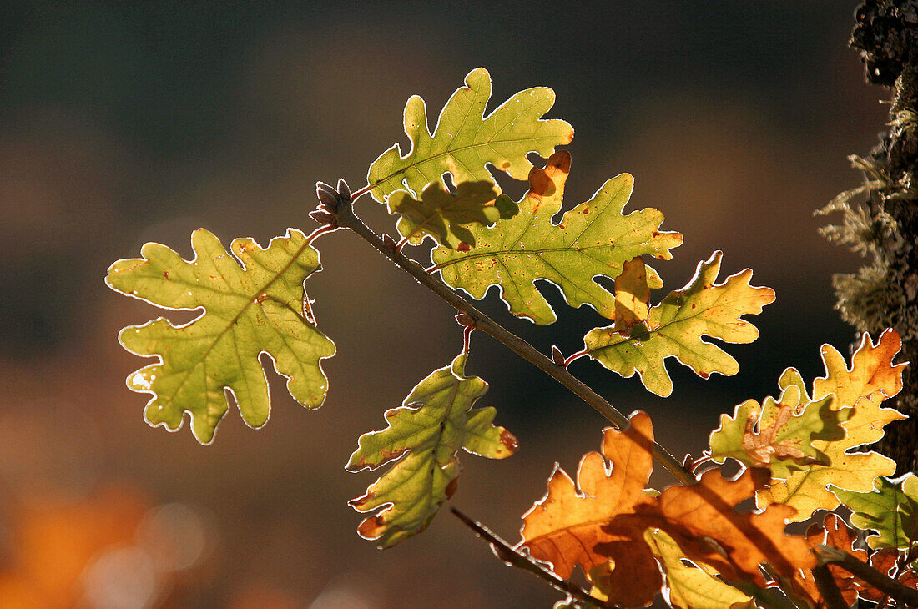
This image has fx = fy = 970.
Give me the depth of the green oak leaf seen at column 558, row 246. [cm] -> About 32.7 centimetres.
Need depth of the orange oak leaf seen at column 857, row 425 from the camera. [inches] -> About 11.5 inches.
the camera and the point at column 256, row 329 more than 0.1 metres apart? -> Yes.
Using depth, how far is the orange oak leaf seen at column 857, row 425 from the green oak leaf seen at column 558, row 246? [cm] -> About 10.9 centimetres.
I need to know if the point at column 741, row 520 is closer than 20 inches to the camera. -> Yes.
